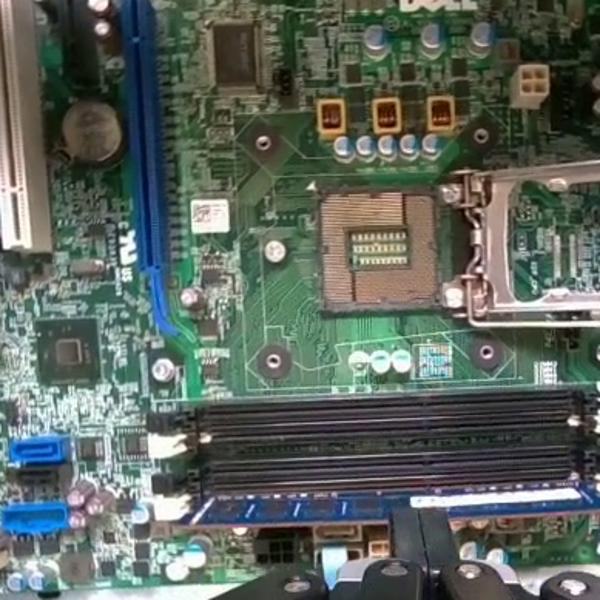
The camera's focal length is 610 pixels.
Seen from the camera, does reaching the ram from its left put the hand between the CPU socket and the ram?

No.

In this photo, which way should my eyes move to go from the CPU socket to the ram, right or left?

Left.

